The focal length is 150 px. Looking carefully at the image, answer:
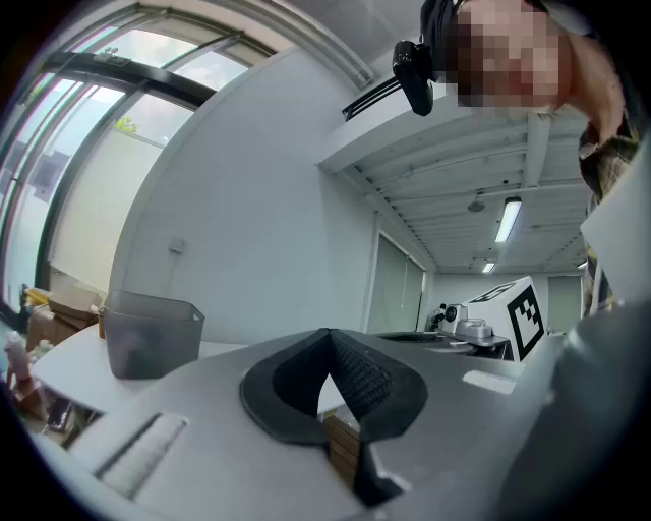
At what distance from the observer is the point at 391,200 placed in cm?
226.2

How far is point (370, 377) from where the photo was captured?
0.066 metres

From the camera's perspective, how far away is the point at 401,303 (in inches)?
130.21

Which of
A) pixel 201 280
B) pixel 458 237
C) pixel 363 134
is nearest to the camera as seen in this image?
pixel 201 280

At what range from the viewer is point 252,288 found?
1020mm

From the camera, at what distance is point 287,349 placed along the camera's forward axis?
3.07 inches

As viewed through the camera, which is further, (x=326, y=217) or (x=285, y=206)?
(x=326, y=217)

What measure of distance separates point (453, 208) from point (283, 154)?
2497 millimetres

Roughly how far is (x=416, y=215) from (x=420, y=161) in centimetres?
119.5

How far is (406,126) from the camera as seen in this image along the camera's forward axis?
0.904 meters

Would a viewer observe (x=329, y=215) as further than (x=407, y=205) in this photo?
No

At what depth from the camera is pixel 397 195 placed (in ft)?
6.920

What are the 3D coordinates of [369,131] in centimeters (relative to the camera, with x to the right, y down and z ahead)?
(33.9, -103.1, 103.4)

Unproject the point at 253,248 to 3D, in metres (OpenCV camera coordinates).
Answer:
(-0.535, -0.061, 1.040)

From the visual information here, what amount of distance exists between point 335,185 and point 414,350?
1.800m

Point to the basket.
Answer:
[151,331]

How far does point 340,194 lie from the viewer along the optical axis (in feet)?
5.585

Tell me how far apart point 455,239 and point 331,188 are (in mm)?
3076
